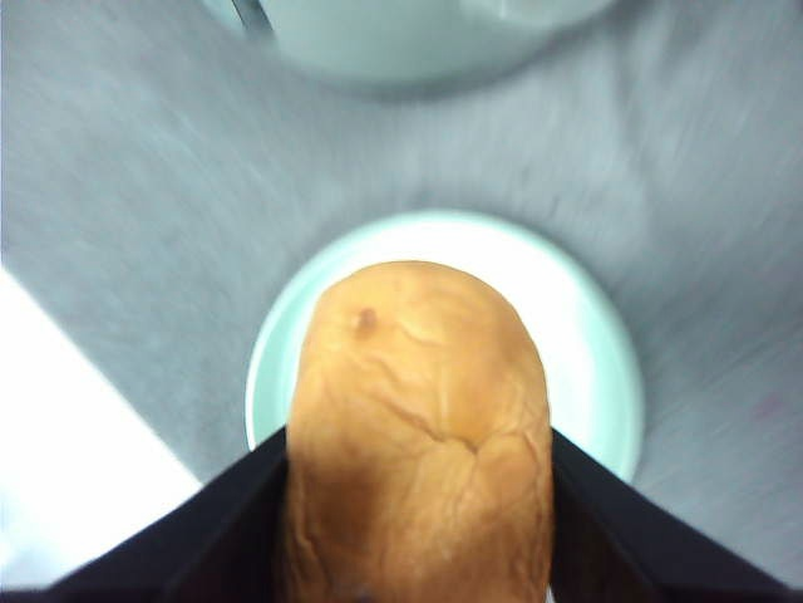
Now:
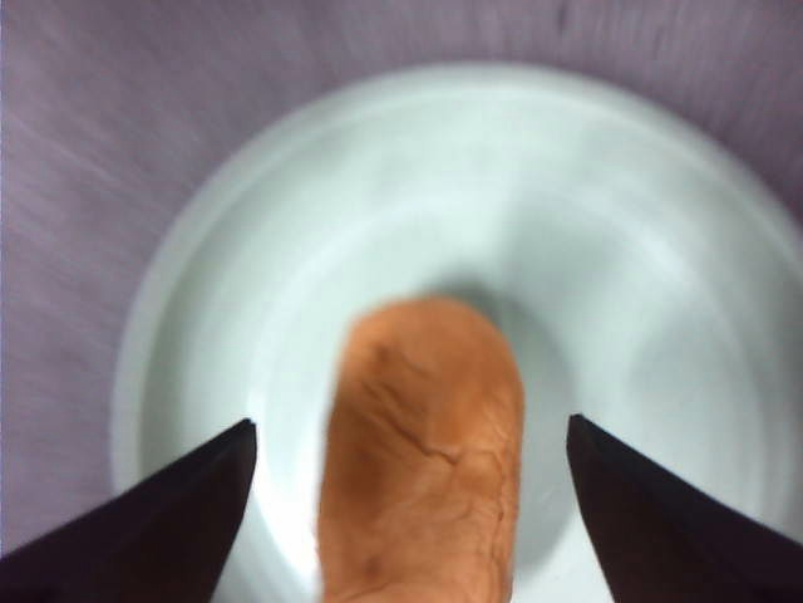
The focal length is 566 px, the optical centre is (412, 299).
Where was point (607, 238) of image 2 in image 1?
[539, 321]
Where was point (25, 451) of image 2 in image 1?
[176, 335]
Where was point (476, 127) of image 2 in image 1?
[495, 248]
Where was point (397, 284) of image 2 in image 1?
hidden
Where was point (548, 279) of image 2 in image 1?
hidden
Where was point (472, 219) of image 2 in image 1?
hidden
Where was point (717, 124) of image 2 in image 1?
[606, 283]
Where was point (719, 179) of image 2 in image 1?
[595, 313]
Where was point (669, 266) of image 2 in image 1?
[563, 344]
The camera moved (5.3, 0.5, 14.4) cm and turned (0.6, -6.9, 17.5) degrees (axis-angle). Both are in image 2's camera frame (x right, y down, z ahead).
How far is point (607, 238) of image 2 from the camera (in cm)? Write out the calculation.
Match in image 1: (539, 321)
Lens distortion: small
Without the rotation = (539, 321) rotated by (-0.6, 6.9, -17.5) degrees = (614, 277)
Disparity in y = 277 − 238 = 39 px
Pixels from centre = 277 − 299 = -22 px
Depth = (focal length × move down − pixels from centre × move ahead) ÷ disparity = (566 × 0.5 − (-22) × 14.4) ÷ 39 = (283 − (-316.8)) ÷ 39 = 599.8 ÷ 39 = 15.4 cm
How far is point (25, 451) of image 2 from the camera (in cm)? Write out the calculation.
Match in image 1: (176, 335)
Lens distortion: small
Without the rotation = (176, 335) rotated by (-0.6, 6.9, -17.5) degrees = (273, 396)
Disparity in x = 273 − 25 = 248 px
Pixels from centre = 273 − 412 = -139 px
Depth = (focal length × move right − pixels from centre × move ahead) ÷ disparity = (566 × 5.3 − (-139) × 14.4) ÷ 248 = (2999.8 − (-2001.6)) ÷ 248 = 5001.4 ÷ 248 = 20.2 cm
